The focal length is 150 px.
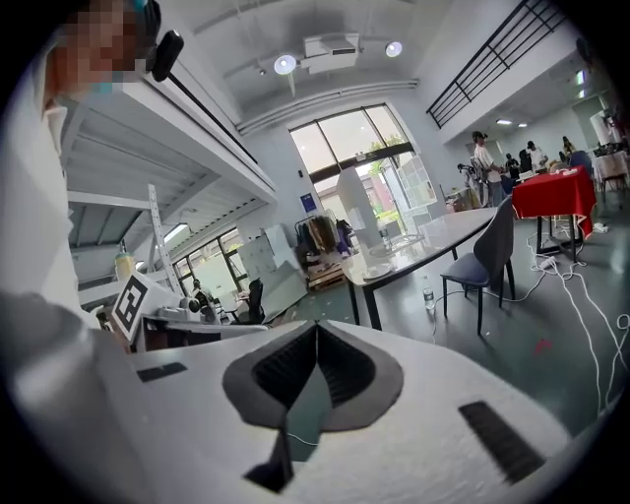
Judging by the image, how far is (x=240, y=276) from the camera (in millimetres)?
4340

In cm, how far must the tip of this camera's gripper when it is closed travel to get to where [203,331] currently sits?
10.7

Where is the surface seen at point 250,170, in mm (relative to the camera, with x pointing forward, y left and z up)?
(2449, 1231, 1410)

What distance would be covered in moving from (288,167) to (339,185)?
1779mm

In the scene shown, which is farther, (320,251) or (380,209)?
(380,209)

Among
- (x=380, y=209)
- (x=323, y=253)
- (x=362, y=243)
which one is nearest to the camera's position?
(x=362, y=243)

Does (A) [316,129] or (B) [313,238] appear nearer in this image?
(B) [313,238]

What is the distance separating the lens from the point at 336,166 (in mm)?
4035

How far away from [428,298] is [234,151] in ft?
9.835

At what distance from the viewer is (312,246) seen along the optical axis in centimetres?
348.1

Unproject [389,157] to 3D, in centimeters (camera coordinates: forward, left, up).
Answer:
(393.4, -223.3, 278.1)

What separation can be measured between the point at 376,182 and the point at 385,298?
419.9 cm

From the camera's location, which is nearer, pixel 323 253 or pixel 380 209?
pixel 323 253

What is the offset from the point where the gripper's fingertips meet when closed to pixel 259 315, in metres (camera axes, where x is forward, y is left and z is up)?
(2.334, 1.029, -1.182)

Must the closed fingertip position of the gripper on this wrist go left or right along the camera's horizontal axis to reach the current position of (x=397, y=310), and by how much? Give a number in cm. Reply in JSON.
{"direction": "right", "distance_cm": 84.5}

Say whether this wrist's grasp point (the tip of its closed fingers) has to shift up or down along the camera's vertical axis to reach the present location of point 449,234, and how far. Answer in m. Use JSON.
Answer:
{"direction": "up", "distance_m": 0.122}

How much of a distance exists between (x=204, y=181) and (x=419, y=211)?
4397 mm

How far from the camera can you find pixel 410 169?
312.7 centimetres

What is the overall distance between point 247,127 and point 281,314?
16.712ft

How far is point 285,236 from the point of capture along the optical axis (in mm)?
3790

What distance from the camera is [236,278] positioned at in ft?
14.237

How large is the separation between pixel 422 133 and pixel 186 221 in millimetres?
7269

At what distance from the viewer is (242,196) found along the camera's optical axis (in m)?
3.363

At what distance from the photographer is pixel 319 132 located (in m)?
3.993

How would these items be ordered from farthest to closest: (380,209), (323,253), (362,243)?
(380,209)
(323,253)
(362,243)

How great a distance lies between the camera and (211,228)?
153.30 inches

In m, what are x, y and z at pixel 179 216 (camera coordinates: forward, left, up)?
(2.545, 3.009, 0.676)
